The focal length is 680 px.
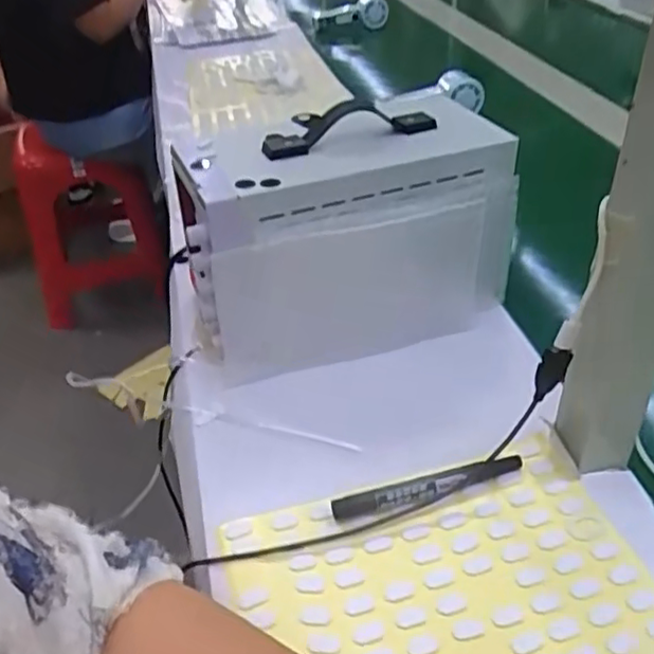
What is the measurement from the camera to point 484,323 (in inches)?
23.98

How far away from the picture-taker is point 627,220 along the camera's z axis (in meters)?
0.365

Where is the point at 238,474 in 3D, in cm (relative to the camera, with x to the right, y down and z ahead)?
(-6.9, 11.6, 53.8)

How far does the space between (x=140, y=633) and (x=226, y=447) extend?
8.17 inches

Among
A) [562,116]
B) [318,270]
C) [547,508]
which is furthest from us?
[562,116]

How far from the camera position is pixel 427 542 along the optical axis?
0.428 meters

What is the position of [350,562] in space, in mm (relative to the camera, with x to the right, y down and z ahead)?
(15, 144, 417)

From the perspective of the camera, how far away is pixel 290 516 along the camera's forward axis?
441 mm

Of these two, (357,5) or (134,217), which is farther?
(134,217)

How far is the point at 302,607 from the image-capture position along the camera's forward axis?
1.301ft

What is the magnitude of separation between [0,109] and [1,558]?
218.8cm

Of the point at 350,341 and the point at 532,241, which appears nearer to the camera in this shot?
the point at 350,341

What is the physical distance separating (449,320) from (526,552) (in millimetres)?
224

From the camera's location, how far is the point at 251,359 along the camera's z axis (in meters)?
0.560

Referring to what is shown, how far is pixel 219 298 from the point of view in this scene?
52.1 centimetres

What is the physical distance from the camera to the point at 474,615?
385 millimetres

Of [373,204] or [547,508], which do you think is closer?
[547,508]

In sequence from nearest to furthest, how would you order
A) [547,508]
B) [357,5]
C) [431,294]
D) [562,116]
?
[547,508], [431,294], [562,116], [357,5]

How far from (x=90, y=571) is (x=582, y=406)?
32.0cm

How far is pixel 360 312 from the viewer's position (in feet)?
1.805

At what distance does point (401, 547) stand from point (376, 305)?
0.199 m

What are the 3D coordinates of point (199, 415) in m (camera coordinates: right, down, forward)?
(-0.097, 0.067, 0.519)

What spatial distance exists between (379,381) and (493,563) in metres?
0.207
